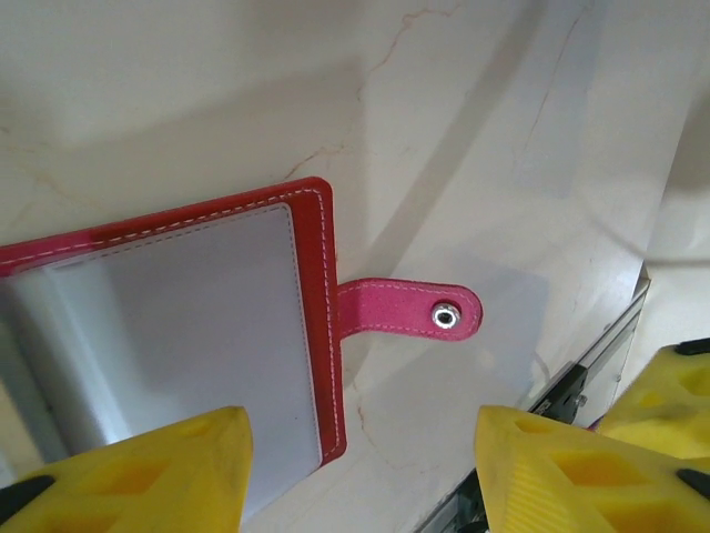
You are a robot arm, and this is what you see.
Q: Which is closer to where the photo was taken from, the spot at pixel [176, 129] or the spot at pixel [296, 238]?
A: It's the spot at pixel [176, 129].
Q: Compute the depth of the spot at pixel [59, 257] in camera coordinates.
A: Its depth is about 8.4 centimeters.
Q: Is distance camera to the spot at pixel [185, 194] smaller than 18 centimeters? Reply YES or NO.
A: YES
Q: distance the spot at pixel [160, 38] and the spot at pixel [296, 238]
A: My estimate is 5.4 centimeters.
